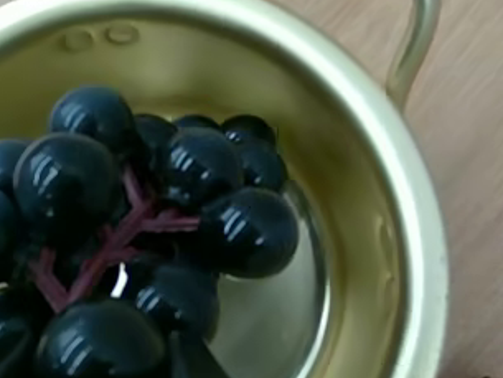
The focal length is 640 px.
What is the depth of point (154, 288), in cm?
12.6
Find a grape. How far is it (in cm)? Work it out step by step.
Position in the image: (88, 203)
Opposite edges: (19, 210), (115, 162)
Apparent span = √((115 - 19)² + (210 - 162)²) = 107 px
Physical span ≈ 2.1 cm
Distance from the camera = focal length · physical span / apparent span = 640 · 2.1 / 107 = 12.6 cm
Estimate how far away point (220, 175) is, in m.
0.137
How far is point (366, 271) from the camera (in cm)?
17.6
